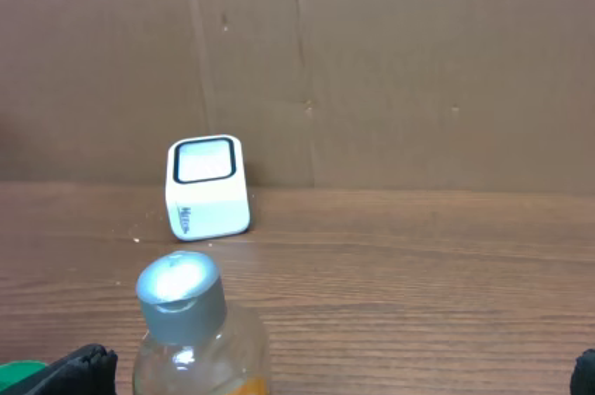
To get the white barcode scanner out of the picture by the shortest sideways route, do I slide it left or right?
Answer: Left.
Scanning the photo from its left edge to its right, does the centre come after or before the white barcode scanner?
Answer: After.
